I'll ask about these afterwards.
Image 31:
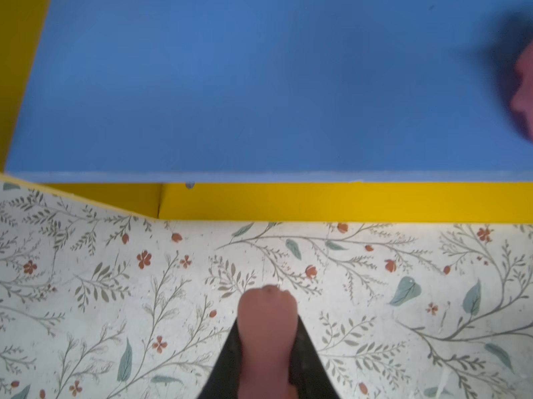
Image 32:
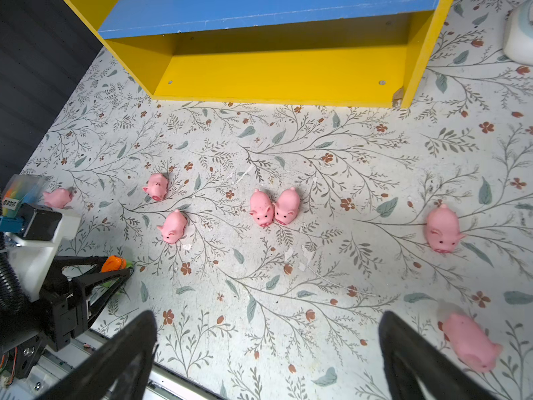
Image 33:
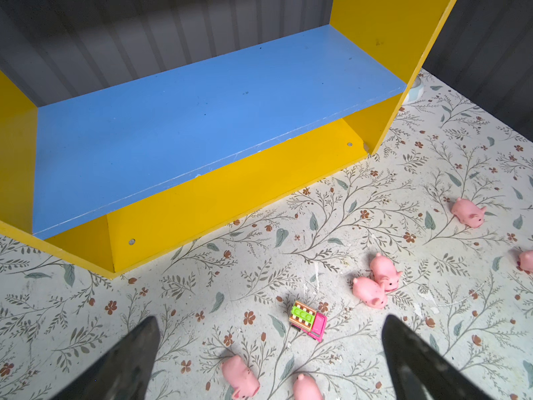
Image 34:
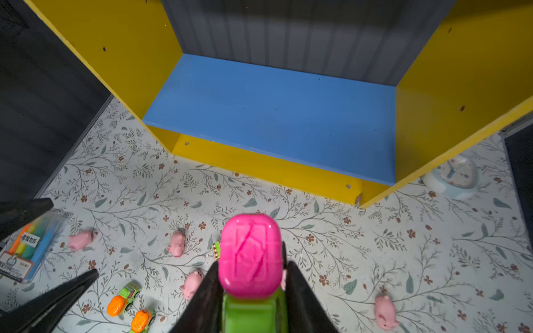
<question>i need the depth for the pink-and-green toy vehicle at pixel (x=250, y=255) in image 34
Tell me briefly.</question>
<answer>About 7.0 centimetres.</answer>
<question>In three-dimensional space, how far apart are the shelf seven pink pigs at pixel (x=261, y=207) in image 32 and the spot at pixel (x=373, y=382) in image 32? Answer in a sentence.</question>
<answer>They're about 22.0 centimetres apart.</answer>
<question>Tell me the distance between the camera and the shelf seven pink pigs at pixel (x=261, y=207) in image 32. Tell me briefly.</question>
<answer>Roughly 31.3 centimetres from the viewpoint.</answer>
